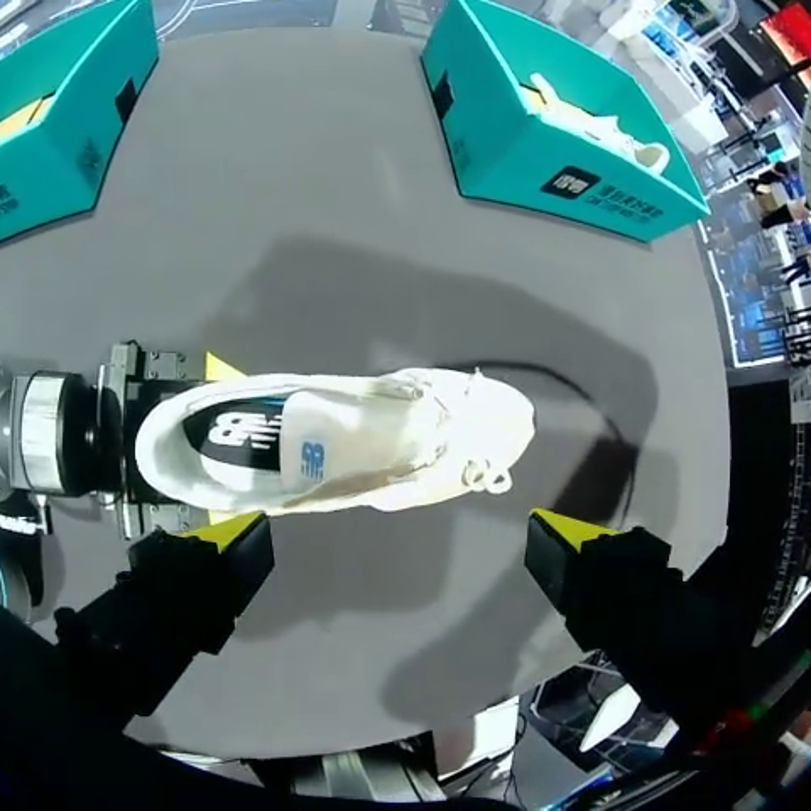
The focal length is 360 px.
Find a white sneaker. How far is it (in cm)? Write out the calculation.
Position in the image: (413, 438)
Edges: (332, 375), (337, 508)
Span in pixels = √((337 - 332)² + (508 - 375)²) = 133 px
True span ≈ 7.8 cm
Distance = focal length × true span / span in pixels = 360 × 7.8 / 133 = 21.1 cm
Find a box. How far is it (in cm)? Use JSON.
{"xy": [514, 159], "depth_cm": 28.1}
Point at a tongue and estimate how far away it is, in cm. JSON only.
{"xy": [333, 435], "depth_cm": 19.9}
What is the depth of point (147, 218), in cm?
25.1
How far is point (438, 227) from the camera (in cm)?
33.6
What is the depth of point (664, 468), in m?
0.42
